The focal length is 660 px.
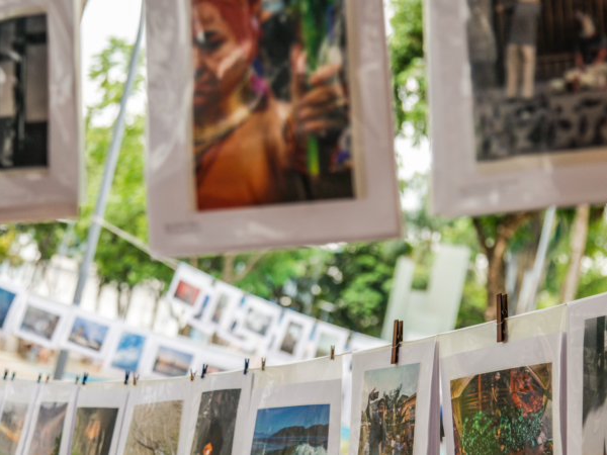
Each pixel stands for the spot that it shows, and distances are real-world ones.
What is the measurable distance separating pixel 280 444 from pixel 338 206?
1486mm

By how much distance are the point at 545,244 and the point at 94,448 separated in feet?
26.0

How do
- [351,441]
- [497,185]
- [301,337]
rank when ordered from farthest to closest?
[301,337]
[351,441]
[497,185]

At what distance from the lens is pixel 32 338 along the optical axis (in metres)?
7.17

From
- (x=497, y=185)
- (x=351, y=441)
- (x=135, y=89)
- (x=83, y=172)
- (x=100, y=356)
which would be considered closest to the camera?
(x=497, y=185)

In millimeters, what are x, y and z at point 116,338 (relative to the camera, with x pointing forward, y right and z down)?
(7123, -1983, 1178)

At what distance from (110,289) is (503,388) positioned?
3009 cm

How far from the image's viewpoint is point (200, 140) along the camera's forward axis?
1116 mm

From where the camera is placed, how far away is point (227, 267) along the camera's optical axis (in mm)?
17613

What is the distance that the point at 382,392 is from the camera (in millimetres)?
2124

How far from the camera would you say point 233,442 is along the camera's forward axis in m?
2.50

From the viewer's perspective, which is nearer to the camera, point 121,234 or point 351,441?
point 351,441

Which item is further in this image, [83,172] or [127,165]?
[127,165]

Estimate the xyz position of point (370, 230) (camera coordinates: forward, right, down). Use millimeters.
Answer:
(1039, 106, 4)

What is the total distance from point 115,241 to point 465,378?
629 inches

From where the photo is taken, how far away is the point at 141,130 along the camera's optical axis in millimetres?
14491

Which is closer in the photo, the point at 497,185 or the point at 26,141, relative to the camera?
the point at 497,185

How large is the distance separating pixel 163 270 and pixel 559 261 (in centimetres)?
1148

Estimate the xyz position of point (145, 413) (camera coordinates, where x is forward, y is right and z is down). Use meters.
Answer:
(2.96, -0.70, 0.82)

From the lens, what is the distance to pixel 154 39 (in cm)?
114

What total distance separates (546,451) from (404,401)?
1.67 ft

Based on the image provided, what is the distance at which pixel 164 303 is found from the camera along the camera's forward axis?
27.2 m

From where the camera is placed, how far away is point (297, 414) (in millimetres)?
2320
